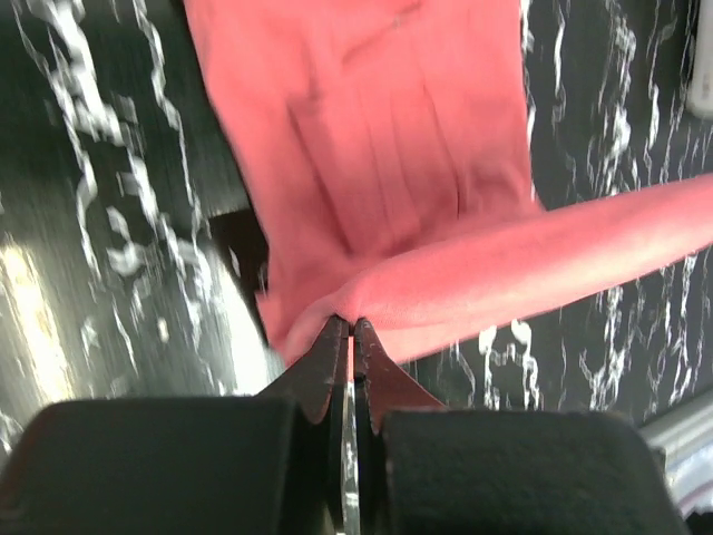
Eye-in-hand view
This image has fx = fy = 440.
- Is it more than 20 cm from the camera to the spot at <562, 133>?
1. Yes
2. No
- 1
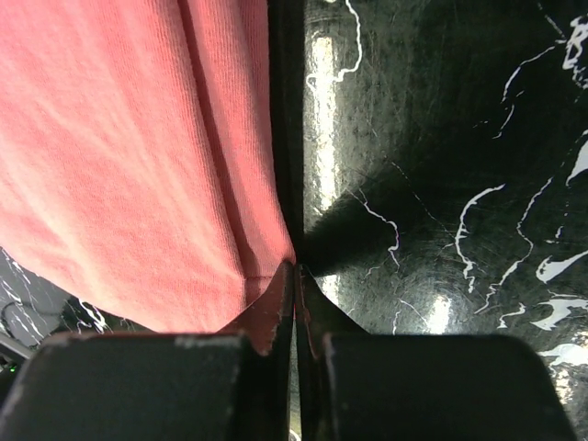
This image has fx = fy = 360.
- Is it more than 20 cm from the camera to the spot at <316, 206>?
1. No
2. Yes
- 1
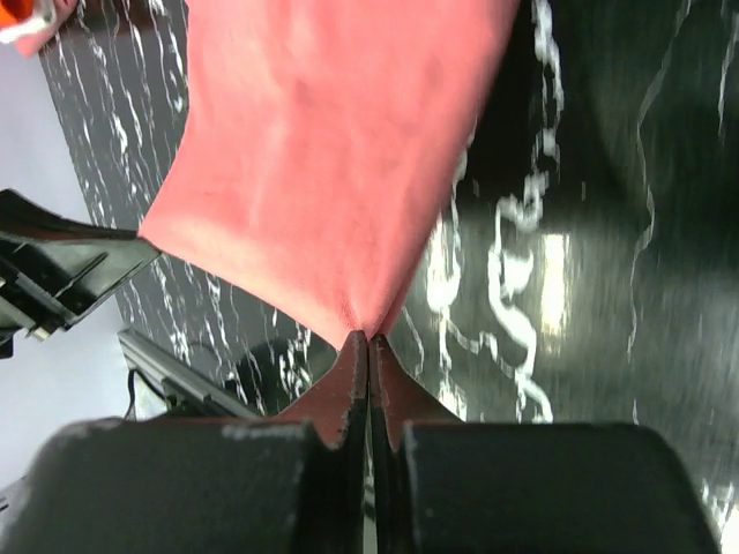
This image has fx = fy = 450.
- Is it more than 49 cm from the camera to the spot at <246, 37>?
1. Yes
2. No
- 2
